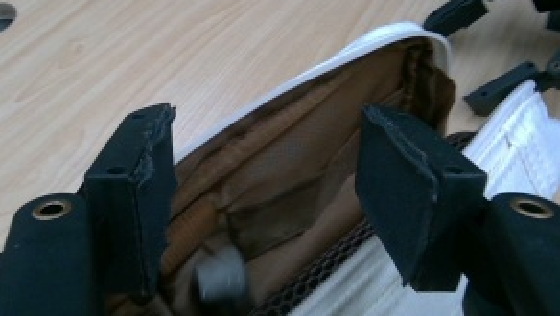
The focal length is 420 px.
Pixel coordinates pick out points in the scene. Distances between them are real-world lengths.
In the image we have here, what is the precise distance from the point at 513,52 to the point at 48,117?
330 mm

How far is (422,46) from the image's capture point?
7.02 inches

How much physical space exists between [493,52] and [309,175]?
21.6 cm

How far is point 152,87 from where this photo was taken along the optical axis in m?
0.28

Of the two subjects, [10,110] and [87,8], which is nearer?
[10,110]

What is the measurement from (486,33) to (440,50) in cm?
17.8

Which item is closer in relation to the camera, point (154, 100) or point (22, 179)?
point (22, 179)

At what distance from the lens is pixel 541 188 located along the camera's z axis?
0.445 ft

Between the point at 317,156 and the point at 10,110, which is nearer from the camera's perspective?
the point at 317,156

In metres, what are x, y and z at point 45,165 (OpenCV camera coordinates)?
(-0.145, 0.005, 0.244)

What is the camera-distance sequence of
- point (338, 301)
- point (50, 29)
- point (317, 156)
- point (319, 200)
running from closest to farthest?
point (338, 301), point (317, 156), point (319, 200), point (50, 29)

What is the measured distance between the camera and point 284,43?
1.028 ft

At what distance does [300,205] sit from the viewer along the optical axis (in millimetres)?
183

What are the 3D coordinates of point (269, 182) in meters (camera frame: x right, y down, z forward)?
(-0.004, 0.009, 0.157)

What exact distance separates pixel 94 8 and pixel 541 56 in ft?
1.14

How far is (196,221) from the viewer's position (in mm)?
132

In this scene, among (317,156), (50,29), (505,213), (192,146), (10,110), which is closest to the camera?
(505,213)

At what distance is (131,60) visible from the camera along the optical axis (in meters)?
0.30

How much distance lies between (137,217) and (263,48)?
25.3 centimetres

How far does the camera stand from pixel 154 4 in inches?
13.35

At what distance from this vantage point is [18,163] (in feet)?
0.80

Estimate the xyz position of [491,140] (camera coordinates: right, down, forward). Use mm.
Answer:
(60, -5, 125)

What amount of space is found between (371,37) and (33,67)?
25.7 centimetres
